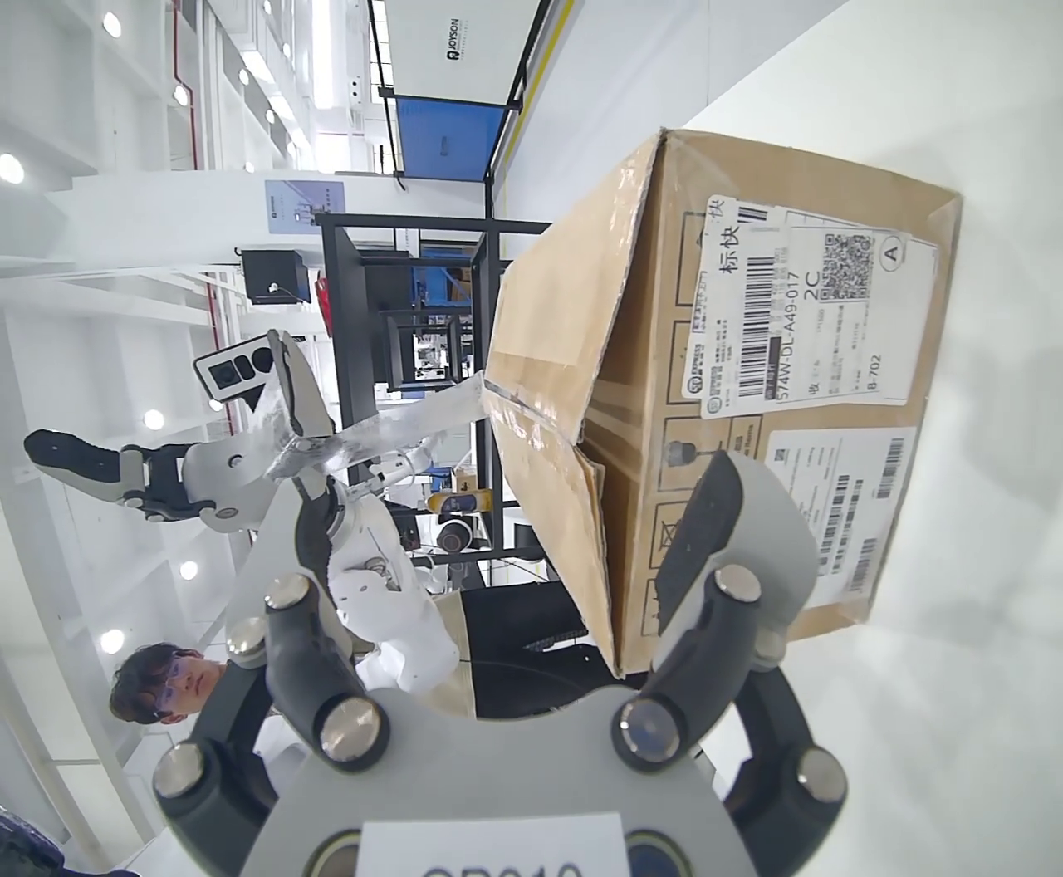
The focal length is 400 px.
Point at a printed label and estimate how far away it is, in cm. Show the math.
Location: (810, 309)
Endpoints: (794, 407), (825, 216)
Size in pixels = sqrt((825 - 794)^2 + (407 - 216)^2) = 193 px
True size ≈ 7.9 cm
Distance = focal length * true size / size in pixels = 400 * 7.9 / 193 = 16.4 cm
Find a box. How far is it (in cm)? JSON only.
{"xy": [714, 300], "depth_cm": 15.1}
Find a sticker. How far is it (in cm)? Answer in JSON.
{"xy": [843, 479], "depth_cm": 19.2}
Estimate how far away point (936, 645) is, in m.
0.197
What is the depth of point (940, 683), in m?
0.196
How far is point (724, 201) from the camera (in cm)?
14.1
